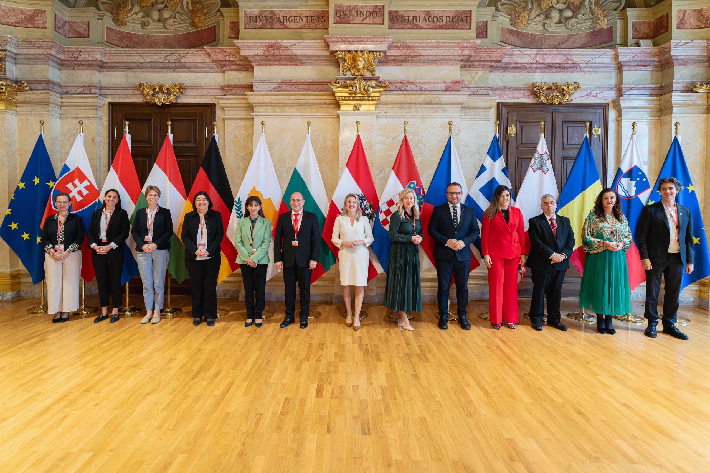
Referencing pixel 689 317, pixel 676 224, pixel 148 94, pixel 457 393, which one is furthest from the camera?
pixel 148 94

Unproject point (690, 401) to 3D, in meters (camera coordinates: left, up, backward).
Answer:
(-2.50, -1.23, -3.07)

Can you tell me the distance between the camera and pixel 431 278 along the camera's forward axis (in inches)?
243

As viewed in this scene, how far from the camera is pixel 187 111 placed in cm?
656

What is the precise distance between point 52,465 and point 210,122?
533 cm

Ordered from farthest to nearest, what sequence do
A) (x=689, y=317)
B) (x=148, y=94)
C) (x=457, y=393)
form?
1. (x=148, y=94)
2. (x=689, y=317)
3. (x=457, y=393)

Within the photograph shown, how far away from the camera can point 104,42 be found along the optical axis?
664 centimetres

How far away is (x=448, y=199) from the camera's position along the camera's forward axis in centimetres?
502

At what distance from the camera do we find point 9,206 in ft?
18.3

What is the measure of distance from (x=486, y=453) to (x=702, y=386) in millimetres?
2260

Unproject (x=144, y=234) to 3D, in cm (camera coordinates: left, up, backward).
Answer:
(257, 3, -502)

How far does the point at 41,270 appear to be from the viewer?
18.1 ft

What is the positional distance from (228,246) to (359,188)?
74.0 inches

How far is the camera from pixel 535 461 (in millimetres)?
2307

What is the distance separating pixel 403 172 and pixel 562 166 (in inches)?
114

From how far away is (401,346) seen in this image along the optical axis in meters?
4.27

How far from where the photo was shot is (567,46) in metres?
6.77

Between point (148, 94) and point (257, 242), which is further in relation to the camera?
point (148, 94)

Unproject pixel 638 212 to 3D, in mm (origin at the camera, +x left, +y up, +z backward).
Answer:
(-3704, 311, -5359)

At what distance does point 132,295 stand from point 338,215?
3798 millimetres

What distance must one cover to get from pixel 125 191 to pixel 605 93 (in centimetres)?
723

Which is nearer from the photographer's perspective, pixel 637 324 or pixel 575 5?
pixel 637 324

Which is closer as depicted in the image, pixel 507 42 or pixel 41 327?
pixel 41 327
